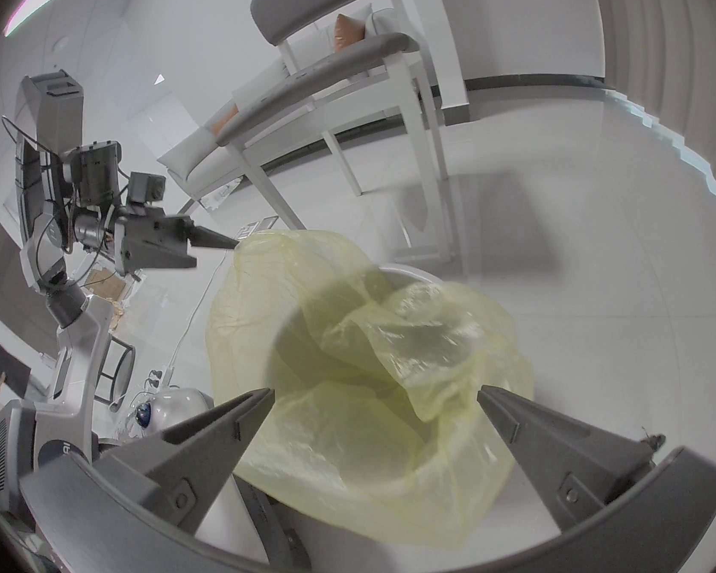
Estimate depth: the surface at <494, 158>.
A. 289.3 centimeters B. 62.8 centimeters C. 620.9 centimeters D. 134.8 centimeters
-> B. 62.8 centimeters
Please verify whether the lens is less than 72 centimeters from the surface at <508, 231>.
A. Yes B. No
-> A. Yes
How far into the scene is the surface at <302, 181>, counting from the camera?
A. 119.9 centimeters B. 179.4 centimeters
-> A. 119.9 centimeters
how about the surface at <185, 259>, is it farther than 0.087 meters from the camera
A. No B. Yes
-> B. Yes
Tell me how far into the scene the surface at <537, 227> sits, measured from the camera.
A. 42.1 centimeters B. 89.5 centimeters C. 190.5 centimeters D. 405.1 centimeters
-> A. 42.1 centimeters
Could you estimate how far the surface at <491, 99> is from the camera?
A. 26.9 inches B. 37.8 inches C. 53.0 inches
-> B. 37.8 inches
